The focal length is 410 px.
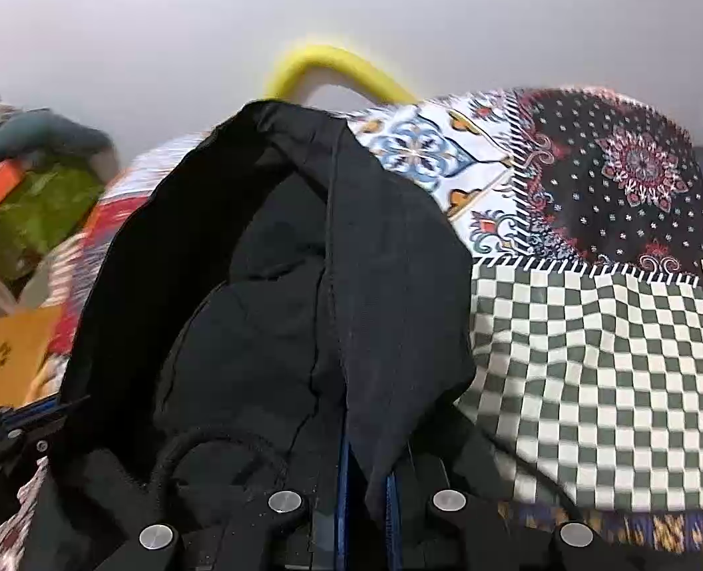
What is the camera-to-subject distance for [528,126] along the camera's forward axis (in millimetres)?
370

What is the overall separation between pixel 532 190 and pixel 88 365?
1.190 ft

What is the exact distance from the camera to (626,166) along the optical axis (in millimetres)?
332

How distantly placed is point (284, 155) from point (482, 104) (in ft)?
0.878

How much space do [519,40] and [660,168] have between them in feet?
2.595

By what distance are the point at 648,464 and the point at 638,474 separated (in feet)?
0.034

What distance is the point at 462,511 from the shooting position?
6.8cm

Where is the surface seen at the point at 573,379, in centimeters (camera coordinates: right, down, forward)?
(15.7, 6.4, 25.4)

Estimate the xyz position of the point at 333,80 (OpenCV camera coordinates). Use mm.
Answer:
(-53, -584, 1065)

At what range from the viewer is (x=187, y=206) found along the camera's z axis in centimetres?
21.8

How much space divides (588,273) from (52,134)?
1545 millimetres

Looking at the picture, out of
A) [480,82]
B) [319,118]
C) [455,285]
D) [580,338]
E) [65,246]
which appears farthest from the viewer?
[480,82]

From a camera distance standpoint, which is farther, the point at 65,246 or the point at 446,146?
the point at 65,246

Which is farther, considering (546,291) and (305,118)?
(546,291)

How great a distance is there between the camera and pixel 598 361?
0.843 feet

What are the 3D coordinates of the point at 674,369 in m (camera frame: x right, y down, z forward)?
(0.245, 0.058, 0.236)

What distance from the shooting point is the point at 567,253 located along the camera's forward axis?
0.311 meters

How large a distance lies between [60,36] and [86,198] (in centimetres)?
66.1

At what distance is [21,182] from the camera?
104.5 cm

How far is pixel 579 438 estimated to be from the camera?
0.229 meters

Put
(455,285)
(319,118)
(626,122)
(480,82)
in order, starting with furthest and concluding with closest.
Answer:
1. (480,82)
2. (626,122)
3. (319,118)
4. (455,285)

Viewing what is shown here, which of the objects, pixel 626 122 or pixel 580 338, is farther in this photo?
pixel 626 122

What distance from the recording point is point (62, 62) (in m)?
1.025
